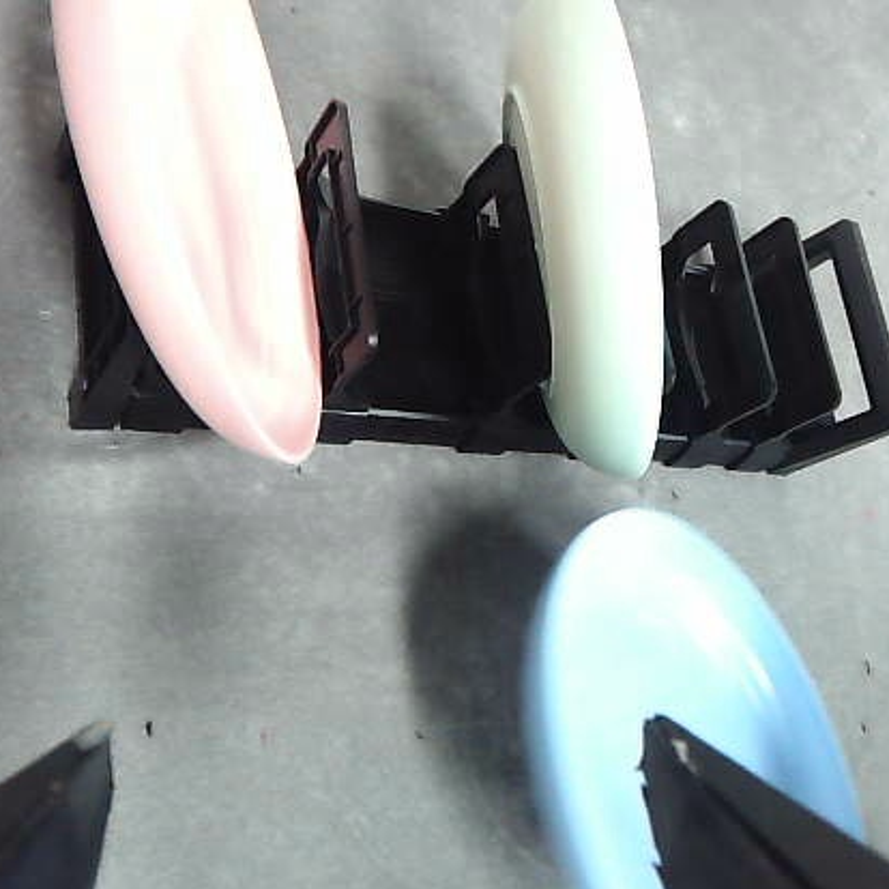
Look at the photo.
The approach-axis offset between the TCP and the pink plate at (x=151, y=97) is 0.156 m.
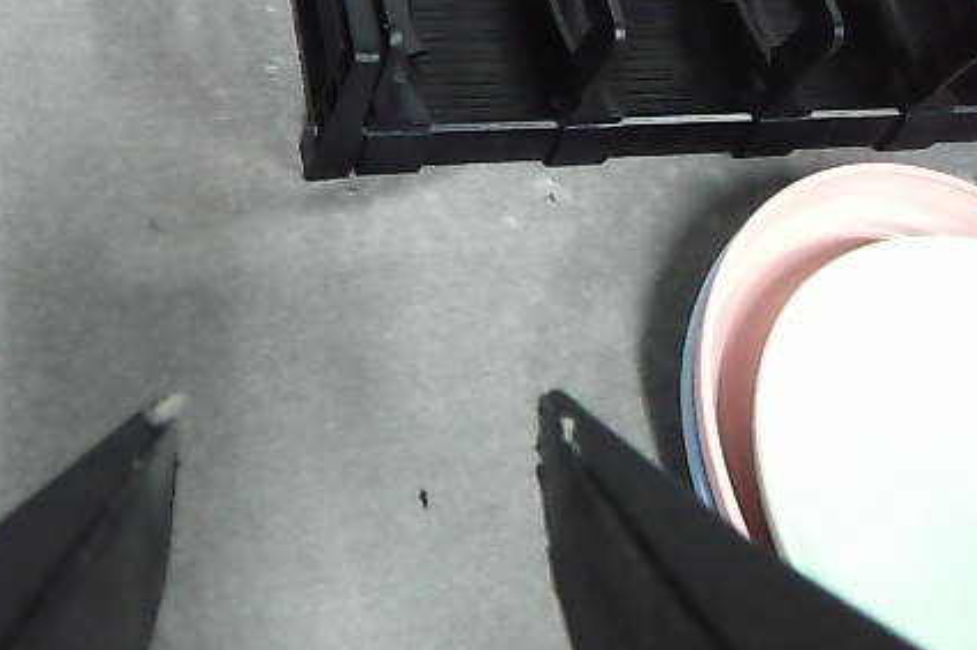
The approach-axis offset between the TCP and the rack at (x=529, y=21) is 0.302 m.
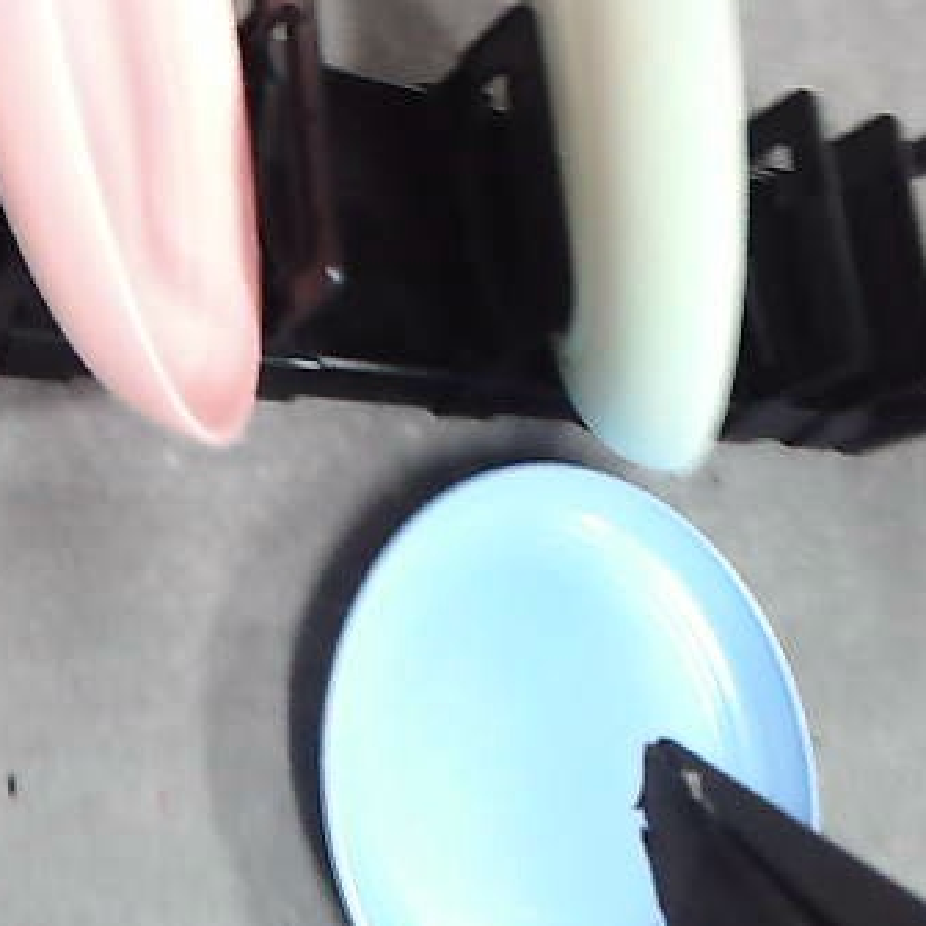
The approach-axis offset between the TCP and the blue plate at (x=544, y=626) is 0.277 m.
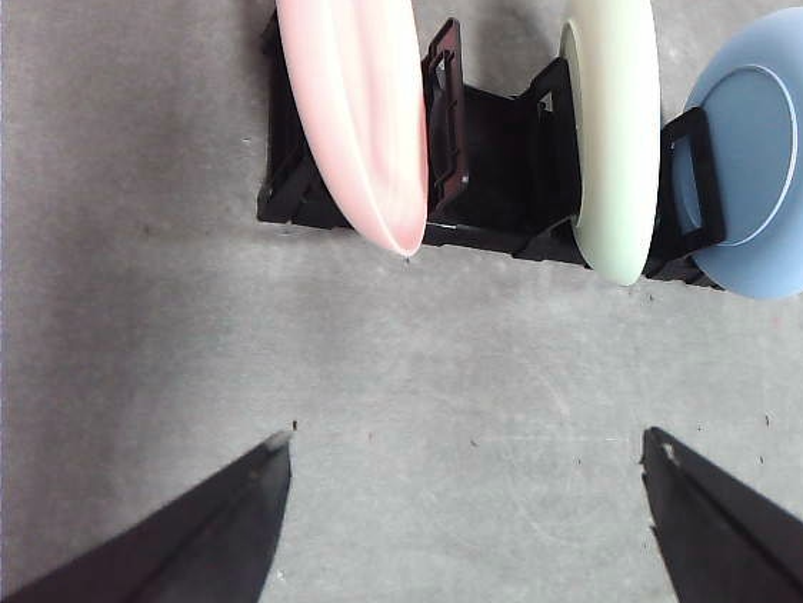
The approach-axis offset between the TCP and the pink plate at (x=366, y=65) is 0.256 m.
